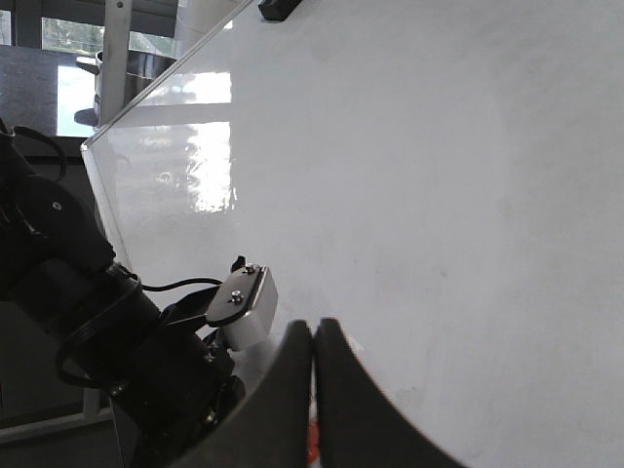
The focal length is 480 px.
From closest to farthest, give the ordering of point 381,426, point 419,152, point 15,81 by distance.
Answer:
point 381,426 → point 419,152 → point 15,81

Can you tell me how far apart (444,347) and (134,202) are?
0.485 m

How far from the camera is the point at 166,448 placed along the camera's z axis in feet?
0.892

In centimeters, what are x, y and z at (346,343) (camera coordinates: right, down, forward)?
(0.6, 2.5, 9.9)

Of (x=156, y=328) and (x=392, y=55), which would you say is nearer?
(x=156, y=328)

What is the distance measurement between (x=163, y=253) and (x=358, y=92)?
0.290m

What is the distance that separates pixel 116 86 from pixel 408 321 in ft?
2.294

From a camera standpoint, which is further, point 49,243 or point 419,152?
point 419,152

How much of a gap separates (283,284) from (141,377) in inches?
6.84

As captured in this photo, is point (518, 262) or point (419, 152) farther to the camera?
point (419, 152)

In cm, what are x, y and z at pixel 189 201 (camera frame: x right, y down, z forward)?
(-15.6, -2.8, 58.9)

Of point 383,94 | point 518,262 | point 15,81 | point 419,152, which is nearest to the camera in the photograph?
point 518,262

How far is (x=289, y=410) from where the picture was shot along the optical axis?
0.077 metres

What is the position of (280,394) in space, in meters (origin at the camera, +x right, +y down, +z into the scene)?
(-0.006, 0.029, 0.082)

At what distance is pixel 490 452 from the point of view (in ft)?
0.942

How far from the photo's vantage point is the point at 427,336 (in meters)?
0.344

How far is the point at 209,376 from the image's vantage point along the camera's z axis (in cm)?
30.3

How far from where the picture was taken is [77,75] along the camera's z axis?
1.221m

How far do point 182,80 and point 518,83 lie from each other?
21.37 inches

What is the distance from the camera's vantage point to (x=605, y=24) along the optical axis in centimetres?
39.9

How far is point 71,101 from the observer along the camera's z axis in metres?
1.085

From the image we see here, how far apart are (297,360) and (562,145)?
341 millimetres

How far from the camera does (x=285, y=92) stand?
1.964 feet
